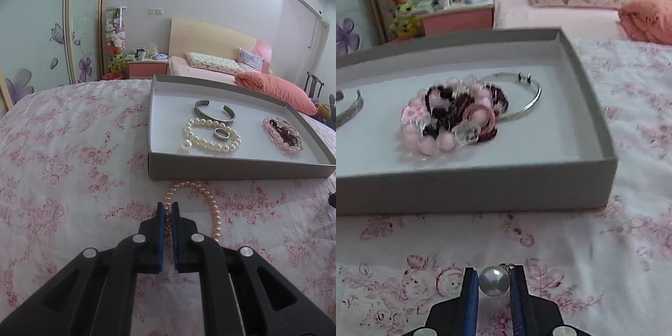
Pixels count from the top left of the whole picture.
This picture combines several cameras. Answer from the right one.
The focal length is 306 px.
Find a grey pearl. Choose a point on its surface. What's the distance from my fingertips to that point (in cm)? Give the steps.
Where the fingertips would meet: pixel (496, 284), depth ≈ 12.9 cm
Grey pearl: pixel (493, 281), depth ≈ 12.2 cm
Forward = object depth - fingertip depth = 12.2 - 12.9 = -0.7 cm
Right of the fingertips ≈ -0.1 cm
Down from the fingertips ≈ -0.3 cm
Distance = √(forward² + right² + down²) = √((-0.7)² + (-0.1)² + (-0.3)²) = 0.8 cm
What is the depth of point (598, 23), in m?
1.183
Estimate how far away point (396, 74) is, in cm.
29.1
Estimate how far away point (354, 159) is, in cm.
20.7
